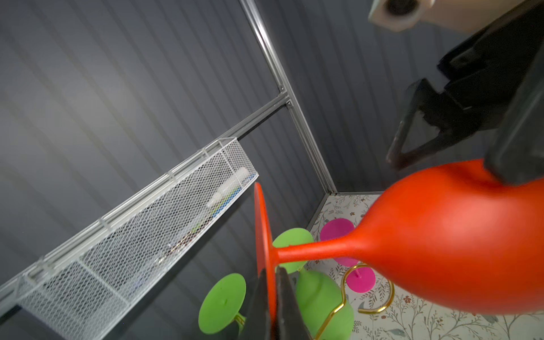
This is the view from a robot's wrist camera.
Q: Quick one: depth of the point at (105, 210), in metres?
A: ~0.373 metres.
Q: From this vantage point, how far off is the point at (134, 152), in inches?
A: ~16.2 inches.
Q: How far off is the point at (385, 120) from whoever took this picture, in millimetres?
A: ~627 millimetres.
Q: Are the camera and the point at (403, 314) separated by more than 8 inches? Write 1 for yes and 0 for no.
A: 1
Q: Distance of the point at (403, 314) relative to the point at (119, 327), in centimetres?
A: ~58.0 centimetres.
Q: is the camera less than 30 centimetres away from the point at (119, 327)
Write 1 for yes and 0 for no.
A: 0
